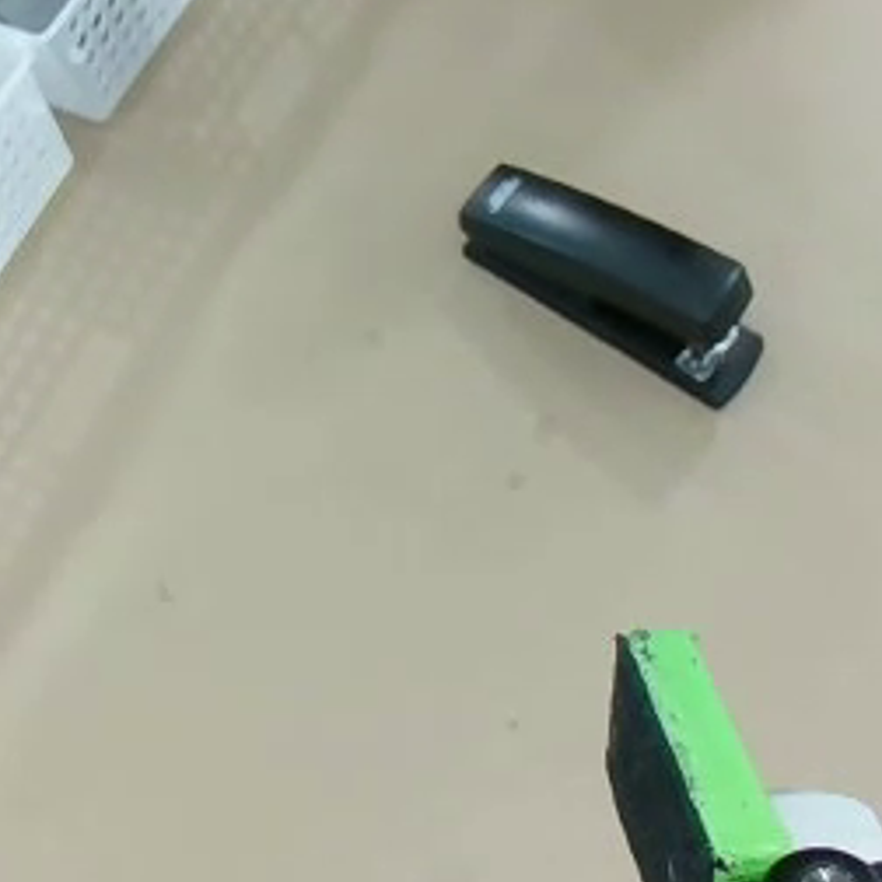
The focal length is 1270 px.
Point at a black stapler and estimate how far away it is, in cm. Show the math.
Location: (645, 288)
Opposite edges: (480, 185), (758, 355)
Size in the image = sqrt((758 - 480)^2 + (355 - 185)^2) = 326 px
Real size ≈ 11.8 cm
Depth = focal length * real size / size in the image = 1270 * 11.8 / 326 = 46.0 cm
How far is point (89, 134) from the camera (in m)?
0.563
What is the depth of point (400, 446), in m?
0.468
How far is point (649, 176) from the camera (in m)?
0.495
